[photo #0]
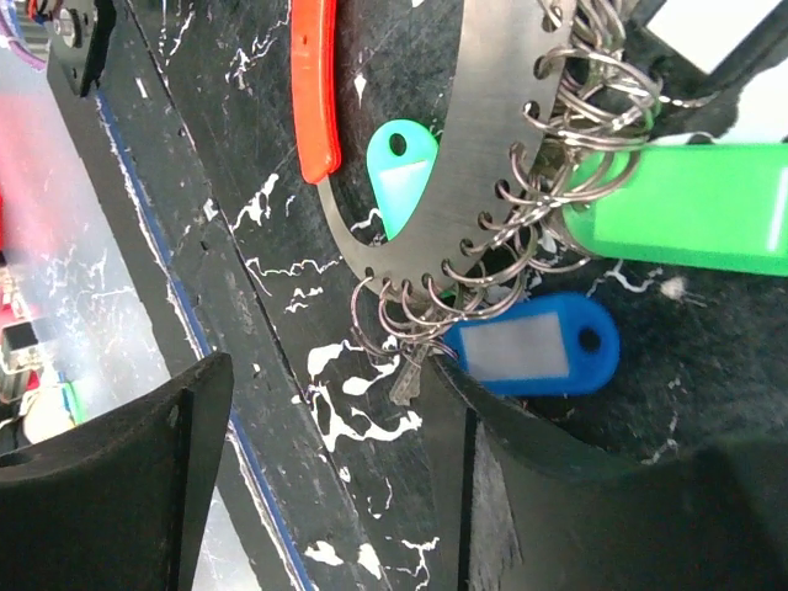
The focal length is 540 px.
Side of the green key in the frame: right.
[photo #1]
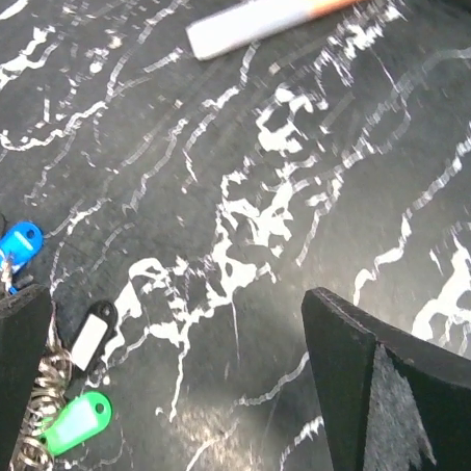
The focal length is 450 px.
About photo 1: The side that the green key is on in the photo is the left.
